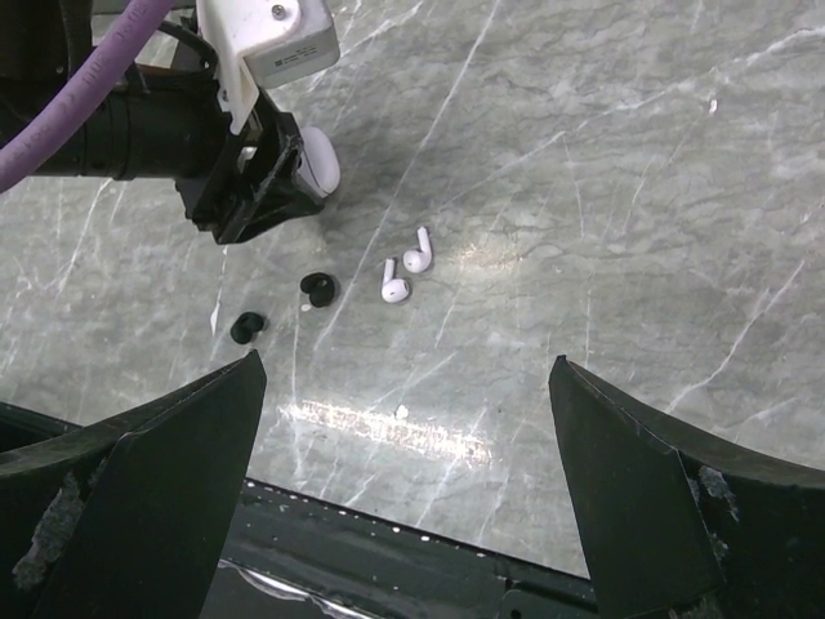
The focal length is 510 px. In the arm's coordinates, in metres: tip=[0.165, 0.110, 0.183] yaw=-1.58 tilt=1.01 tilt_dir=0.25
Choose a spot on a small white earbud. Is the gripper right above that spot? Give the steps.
Small white earbud: at (417, 258)
Spot straight below the gripper: (526, 357)
Offset right in the image ≈ -0.069 m
Offset up in the image ≈ 0.064 m
Image right, in the arm's axes = (cos(yaw), sin(yaw)) = (cos(-1.58), sin(-1.58)) = (-0.009, -1.000)
Image up, in the arm's axes = (-sin(yaw), cos(yaw)) = (1.000, -0.009)
Move = offset right × image right + offset up × image up = -0.069 × (-0.009, -1.000) + 0.064 × (1.000, -0.009) = (0.065, 0.068) m
Target = tip + move = (0.165, 0.110) + (0.065, 0.068) = (0.230, 0.178) m
Distance to move = √(0.065² + 0.068²) = 0.094 m
Lined up (within 0.02 m)? 0.094 ≥ 0.02, so no
